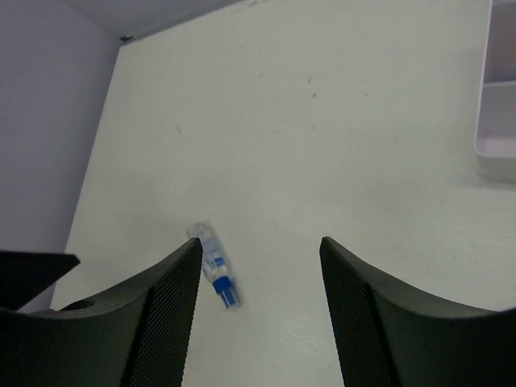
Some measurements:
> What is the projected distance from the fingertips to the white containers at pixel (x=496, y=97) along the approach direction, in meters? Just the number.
0.125
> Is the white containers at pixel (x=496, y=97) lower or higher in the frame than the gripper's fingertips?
higher
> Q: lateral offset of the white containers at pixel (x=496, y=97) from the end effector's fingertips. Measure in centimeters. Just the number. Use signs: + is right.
17.3
